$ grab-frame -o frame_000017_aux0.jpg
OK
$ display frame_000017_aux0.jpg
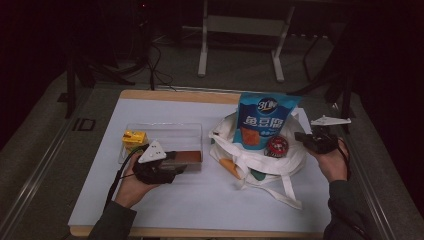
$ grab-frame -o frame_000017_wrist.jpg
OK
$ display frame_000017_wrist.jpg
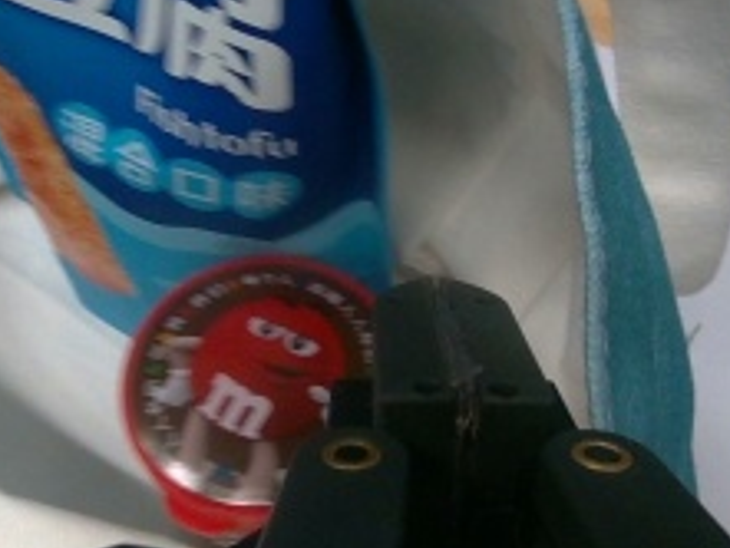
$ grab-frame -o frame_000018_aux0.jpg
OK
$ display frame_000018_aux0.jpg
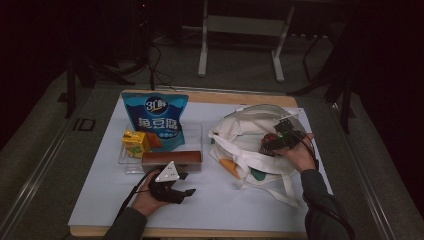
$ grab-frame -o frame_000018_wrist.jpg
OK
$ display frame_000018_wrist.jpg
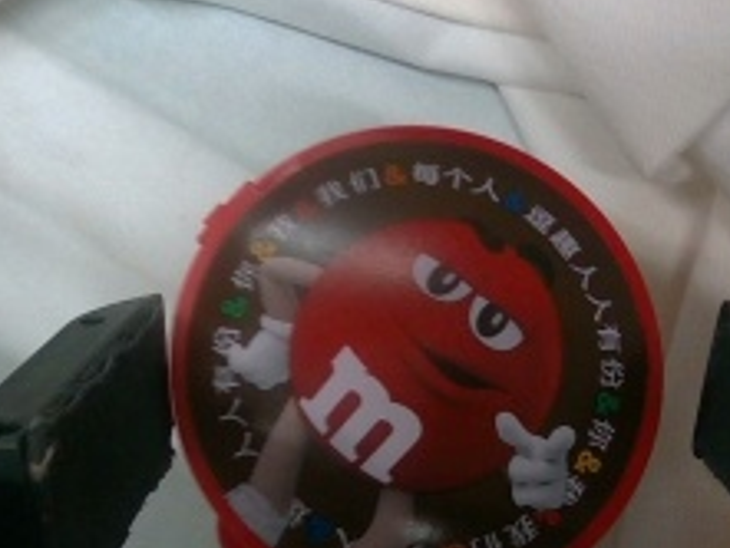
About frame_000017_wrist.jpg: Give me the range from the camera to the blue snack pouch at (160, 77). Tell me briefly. 14 centimeters from the camera.
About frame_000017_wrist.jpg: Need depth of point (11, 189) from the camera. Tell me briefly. Somewhere near 28 centimeters.
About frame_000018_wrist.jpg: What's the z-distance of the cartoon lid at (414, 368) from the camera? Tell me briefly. I'd estimate 9 centimeters.
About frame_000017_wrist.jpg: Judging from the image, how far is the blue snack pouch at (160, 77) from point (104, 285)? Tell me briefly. My estimate is 10 centimeters.
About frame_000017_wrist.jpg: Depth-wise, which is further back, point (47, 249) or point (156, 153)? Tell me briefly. Point (47, 249) is farther.
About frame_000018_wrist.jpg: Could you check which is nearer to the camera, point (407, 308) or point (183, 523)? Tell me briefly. Should be point (407, 308).
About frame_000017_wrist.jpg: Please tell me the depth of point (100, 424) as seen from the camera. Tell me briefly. The camera is 23 centimeters from point (100, 424).
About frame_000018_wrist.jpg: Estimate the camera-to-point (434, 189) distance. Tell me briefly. The camera is 9 centimeters from point (434, 189).
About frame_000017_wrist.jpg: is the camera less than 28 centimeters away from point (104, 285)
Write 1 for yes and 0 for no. 1
